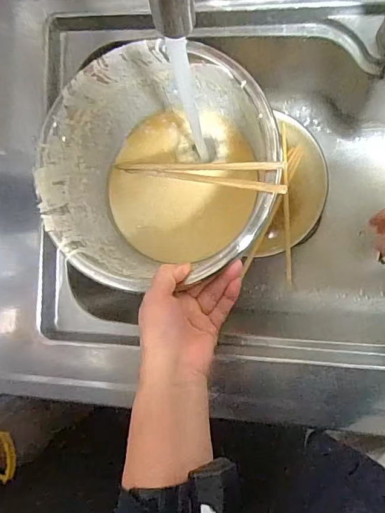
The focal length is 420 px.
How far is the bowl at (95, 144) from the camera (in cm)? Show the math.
Edge pixels: (141, 39), (141, 293)
Physical size ≈ 28.3 cm
Size in pixels = 293 − 39 = 254 px
Depth = focal length × physical size ÷ size in pixels = 420 × 28.3 ÷ 254 = 46.8 cm
